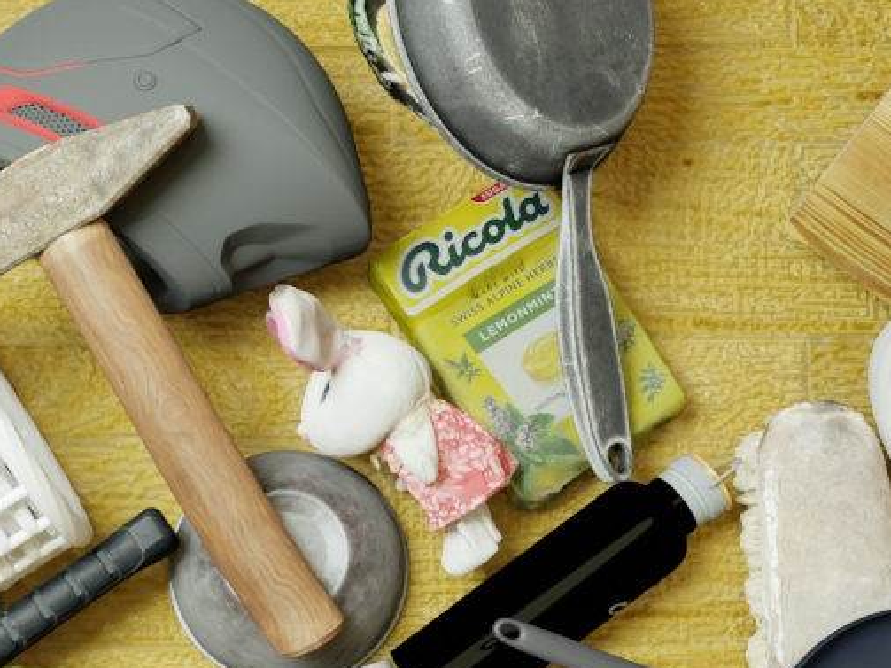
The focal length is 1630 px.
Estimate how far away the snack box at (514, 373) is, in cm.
97.0
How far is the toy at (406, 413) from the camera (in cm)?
92.5
